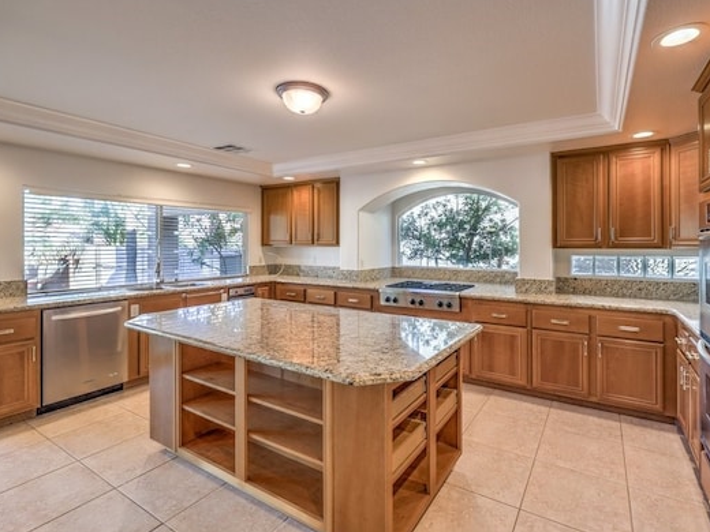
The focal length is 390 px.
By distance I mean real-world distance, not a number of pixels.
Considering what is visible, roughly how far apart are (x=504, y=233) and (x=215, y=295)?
131 inches

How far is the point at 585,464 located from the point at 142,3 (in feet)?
10.9

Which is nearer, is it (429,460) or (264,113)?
(429,460)

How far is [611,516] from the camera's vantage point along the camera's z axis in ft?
6.03

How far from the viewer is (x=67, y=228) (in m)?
3.93

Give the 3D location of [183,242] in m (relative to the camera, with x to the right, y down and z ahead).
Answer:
(-2.04, -0.29, 4.84)

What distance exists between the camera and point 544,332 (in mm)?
3192

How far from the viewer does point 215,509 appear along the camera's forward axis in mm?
2043

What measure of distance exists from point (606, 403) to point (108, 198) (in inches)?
196

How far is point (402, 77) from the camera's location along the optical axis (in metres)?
2.29

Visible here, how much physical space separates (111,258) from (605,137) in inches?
188

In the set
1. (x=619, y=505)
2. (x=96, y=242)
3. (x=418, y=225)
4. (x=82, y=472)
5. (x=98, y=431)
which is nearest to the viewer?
(x=619, y=505)

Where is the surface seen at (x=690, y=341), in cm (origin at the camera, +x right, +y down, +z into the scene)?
(203, 46, 218)

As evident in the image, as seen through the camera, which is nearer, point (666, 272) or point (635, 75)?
point (635, 75)

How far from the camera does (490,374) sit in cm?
348

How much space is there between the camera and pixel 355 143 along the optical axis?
12.5 ft

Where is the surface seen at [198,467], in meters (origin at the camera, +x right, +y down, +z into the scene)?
(-0.92, 1.20, 2.39)

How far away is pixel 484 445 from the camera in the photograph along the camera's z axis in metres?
2.56

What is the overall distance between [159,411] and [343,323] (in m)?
1.31

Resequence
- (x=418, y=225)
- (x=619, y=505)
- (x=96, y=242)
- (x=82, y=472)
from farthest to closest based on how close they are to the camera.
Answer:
1. (x=418, y=225)
2. (x=96, y=242)
3. (x=82, y=472)
4. (x=619, y=505)

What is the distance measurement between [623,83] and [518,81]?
22.5 inches

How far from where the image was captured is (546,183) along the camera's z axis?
3.45m

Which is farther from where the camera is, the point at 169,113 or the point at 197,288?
the point at 197,288
